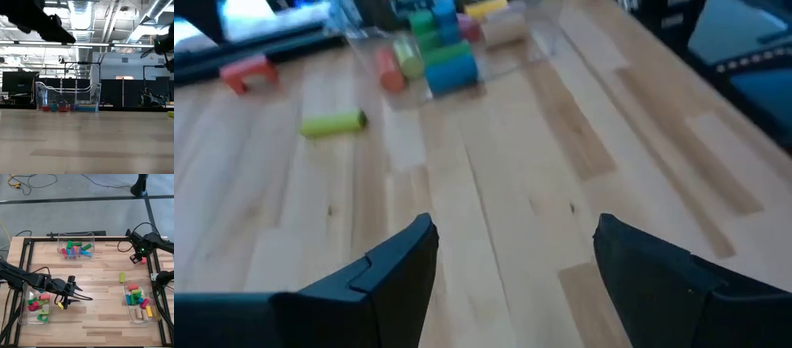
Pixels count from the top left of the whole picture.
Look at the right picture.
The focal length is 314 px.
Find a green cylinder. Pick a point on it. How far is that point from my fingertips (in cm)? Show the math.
Where the fingertips would meet: at (514, 232), depth ≈ 11.0 cm
Green cylinder: at (332, 122), depth ≈ 37.4 cm
Ahead = object depth - fingertip depth = 37.4 - 11.0 = 26.4 cm
Right of the fingertips ≈ -19.4 cm
Down from the fingertips ≈ -8.5 cm
Distance = sqrt(ahead^2 + right^2 + down^2) = sqrt(26.4^2 + (-19.4)^2 + (-8.5)^2) = 33.8 cm
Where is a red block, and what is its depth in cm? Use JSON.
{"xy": [248, 72], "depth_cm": 45.2}
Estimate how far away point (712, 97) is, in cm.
32.7
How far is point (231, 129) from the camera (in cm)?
41.5
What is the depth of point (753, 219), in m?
0.245
